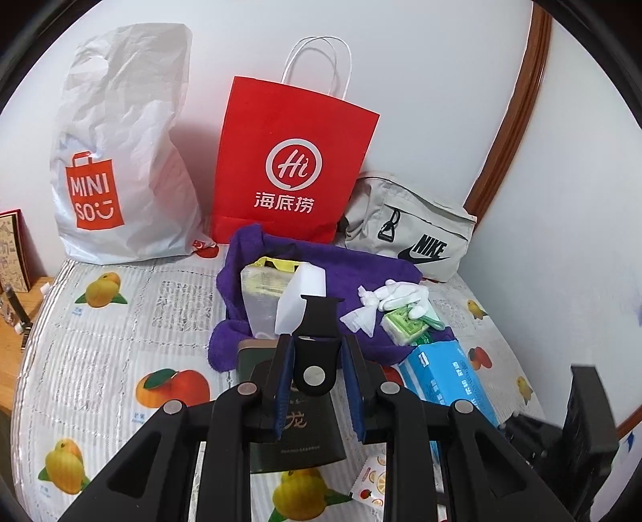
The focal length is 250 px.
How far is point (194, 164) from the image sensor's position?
14.97 inches

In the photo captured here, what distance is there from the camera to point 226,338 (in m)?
0.231

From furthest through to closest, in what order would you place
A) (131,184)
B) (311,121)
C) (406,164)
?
1. (406,164)
2. (311,121)
3. (131,184)

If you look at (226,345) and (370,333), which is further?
(370,333)

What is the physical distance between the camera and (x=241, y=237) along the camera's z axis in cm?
36.9

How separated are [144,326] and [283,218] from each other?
271mm

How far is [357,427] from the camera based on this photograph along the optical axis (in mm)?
72

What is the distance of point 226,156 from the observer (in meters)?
0.302

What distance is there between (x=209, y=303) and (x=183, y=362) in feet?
0.305

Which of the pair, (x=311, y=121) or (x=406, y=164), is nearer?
(x=311, y=121)

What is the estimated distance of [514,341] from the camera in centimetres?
53.7

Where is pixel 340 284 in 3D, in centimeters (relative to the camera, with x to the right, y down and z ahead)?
(3.9, 1.0, 41.2)

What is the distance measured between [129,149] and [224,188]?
0.172 m

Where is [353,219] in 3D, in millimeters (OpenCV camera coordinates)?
(70, -113, 460)

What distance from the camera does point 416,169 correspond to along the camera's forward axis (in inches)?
21.41

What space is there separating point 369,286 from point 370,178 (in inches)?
7.97

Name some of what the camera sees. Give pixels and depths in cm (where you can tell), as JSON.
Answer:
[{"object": "white Miniso plastic bag", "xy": [116, 152]}, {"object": "grey Nike bag", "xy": [413, 233], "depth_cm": 45.2}, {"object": "red paper bag", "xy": [289, 172], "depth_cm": 34.6}, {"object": "wooden table", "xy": [9, 361]}, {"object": "white sponge block", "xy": [303, 295]}, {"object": "green tissue pack", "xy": [403, 327], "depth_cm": 33.6}]

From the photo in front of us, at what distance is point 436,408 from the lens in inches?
2.75
